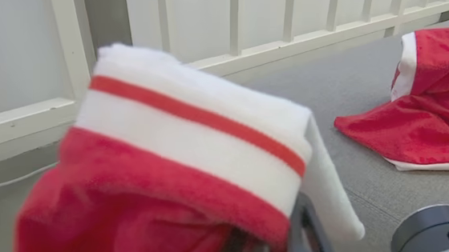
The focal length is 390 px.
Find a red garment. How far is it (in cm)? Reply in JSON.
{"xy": [414, 129], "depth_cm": 46.6}
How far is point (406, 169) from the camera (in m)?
0.464
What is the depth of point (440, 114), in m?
0.471
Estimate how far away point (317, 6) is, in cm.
122.6
